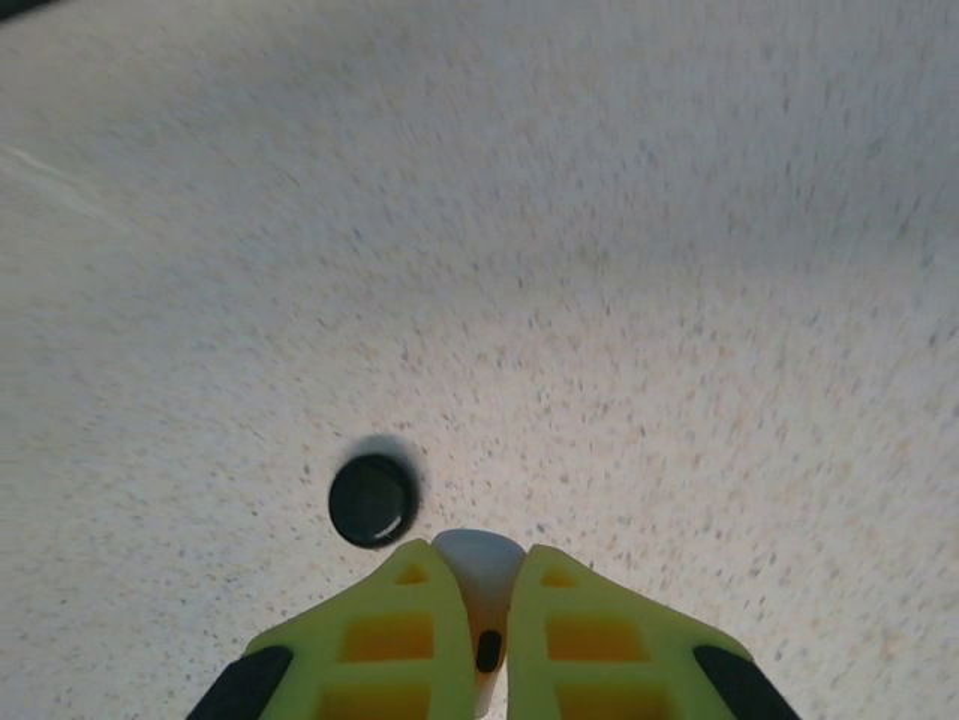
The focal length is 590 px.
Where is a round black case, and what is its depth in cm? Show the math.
Position in the image: (373, 500)
Opposite edges: (373, 452), (373, 548)
Apparent size = 548 − 452 = 96 px
Real size ≈ 4.8 cm
Distance from the camera = focal length × real size / apparent size = 590 × 4.8 / 96 = 29.5 cm
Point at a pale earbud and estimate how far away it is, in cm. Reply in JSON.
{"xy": [474, 560], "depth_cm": 8.7}
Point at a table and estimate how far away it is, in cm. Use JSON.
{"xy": [675, 300], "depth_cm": 29.2}
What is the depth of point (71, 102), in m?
0.454
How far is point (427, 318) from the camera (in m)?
0.329
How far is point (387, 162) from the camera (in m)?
0.358
